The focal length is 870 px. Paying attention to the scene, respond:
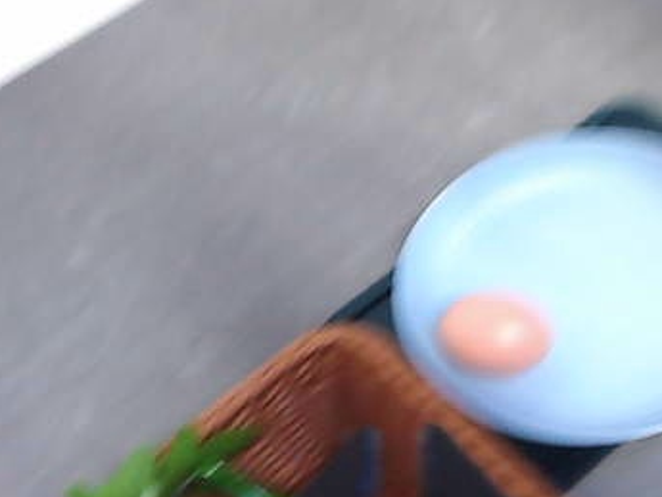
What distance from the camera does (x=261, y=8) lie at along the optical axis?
75.2cm

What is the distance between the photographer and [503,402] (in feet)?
1.482

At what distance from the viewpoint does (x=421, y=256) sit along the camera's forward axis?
516 mm

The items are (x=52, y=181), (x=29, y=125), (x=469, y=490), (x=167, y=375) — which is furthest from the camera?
(x=29, y=125)

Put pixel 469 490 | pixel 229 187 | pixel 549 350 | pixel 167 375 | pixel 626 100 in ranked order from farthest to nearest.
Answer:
pixel 229 187, pixel 626 100, pixel 167 375, pixel 549 350, pixel 469 490

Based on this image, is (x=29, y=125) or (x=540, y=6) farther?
(x=29, y=125)

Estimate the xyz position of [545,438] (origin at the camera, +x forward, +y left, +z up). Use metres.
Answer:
(0.431, -0.108, -0.095)

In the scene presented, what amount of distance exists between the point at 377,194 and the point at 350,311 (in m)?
0.097

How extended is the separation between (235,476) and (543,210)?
25.0 cm

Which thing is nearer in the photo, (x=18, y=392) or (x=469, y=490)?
(x=469, y=490)

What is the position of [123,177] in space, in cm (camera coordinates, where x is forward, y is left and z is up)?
(66.1, 15.2, 5.3)

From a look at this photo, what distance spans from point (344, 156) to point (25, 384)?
253 millimetres

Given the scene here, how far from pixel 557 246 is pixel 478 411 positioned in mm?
129

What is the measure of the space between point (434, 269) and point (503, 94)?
16.8cm

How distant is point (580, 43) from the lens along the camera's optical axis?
0.629 metres

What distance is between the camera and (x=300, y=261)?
0.566 meters

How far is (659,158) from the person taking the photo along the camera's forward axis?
524 millimetres

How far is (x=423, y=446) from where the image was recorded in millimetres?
119

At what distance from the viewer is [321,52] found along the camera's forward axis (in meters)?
0.693

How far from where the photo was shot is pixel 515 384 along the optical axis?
0.464 metres

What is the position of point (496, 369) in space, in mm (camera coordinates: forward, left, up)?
(458, -88, -64)

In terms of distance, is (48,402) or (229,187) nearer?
(48,402)

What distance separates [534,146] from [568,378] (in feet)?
0.520
